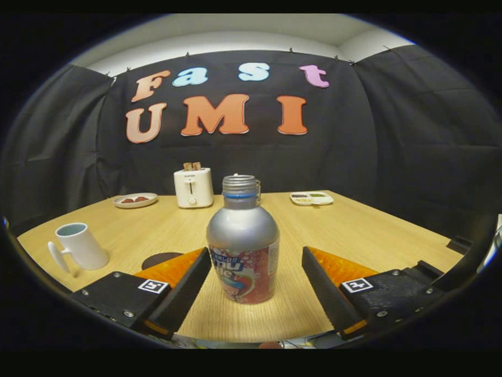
Not the length, the width: how wide is the silver bottle? Measure in cm. No need to be exact.
=> 7 cm
Who's closer to the camera, the white toaster or the silver bottle?
(A) the silver bottle
(B) the white toaster
=> A
